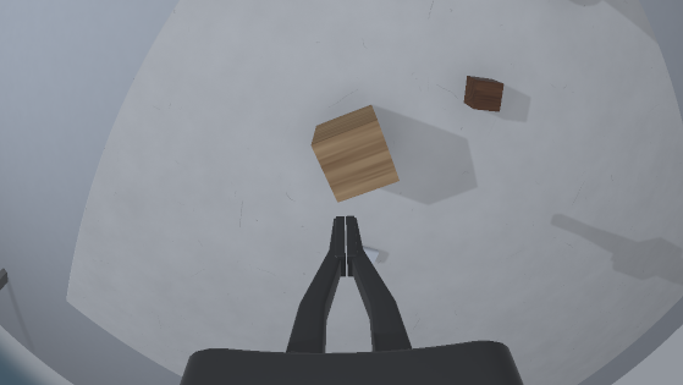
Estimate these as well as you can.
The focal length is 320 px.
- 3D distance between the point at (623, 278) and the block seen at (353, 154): 0.574 meters
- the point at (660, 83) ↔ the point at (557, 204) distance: 0.236 meters
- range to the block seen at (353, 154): 0.257 meters
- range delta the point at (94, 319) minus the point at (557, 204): 0.130 meters
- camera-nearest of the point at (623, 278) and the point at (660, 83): The point at (660, 83)
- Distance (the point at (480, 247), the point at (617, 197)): 0.230 meters
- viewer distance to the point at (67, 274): 1.461 meters
